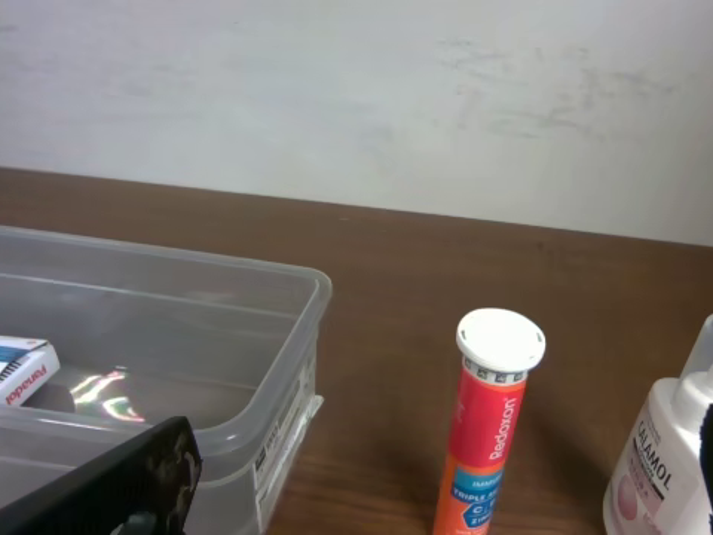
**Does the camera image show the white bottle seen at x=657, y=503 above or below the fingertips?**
below

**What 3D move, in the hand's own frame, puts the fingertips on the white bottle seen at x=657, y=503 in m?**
0.103 meters right, 0.118 meters down and 0.083 meters forward

